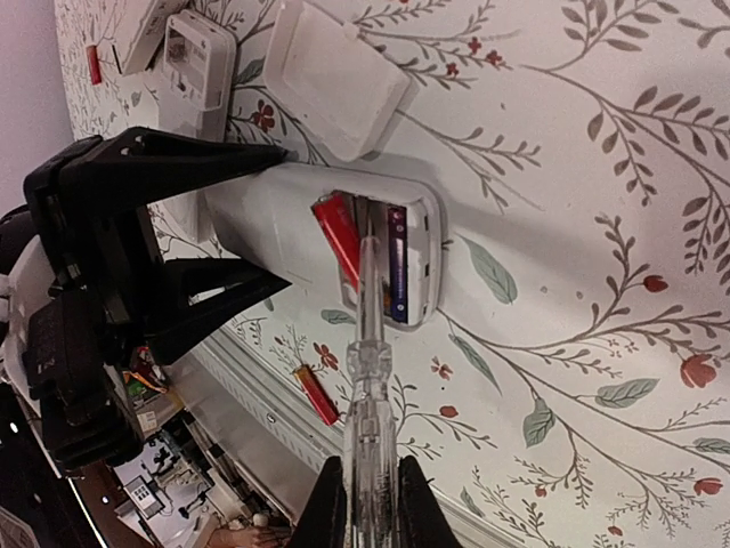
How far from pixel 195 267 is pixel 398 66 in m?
0.144

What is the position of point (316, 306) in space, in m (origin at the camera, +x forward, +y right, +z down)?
(0.199, -0.026, 0.018)

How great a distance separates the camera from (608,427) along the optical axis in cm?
11.1

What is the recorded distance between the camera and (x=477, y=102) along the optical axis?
97mm

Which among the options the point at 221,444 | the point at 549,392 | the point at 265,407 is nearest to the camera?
the point at 549,392

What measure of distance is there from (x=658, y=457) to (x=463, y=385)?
84mm

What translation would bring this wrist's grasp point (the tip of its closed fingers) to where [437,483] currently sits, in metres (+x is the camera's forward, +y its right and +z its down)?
(0.111, 0.040, 0.072)

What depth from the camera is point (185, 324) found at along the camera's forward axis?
15.8cm

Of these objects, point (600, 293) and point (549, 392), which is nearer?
point (600, 293)

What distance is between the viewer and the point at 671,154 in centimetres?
6.9

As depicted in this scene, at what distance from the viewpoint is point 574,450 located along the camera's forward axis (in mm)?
126

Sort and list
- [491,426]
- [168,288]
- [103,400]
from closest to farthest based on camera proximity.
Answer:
[103,400] < [491,426] < [168,288]

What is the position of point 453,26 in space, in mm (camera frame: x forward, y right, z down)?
(90, 24, -67)

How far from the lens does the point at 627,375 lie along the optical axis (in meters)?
0.100

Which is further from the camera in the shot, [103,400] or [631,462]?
[631,462]

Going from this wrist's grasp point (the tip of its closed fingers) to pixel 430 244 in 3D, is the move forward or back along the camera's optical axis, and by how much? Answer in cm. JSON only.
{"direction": "forward", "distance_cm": 3.0}

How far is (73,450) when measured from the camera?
0.234 ft

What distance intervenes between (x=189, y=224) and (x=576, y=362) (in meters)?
0.224

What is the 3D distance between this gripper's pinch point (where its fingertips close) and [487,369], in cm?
6.6

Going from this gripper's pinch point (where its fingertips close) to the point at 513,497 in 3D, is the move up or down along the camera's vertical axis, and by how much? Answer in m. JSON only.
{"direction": "down", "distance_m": 0.060}

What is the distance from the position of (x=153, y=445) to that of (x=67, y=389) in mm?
3615

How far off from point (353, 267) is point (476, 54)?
0.078 meters

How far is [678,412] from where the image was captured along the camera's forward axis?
0.090 metres

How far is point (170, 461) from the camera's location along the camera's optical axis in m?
2.793

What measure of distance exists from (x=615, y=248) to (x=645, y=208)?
0.046 feet

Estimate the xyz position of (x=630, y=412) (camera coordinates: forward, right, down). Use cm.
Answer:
(10.3, 8.7, 4.7)

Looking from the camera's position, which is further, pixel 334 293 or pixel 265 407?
pixel 265 407
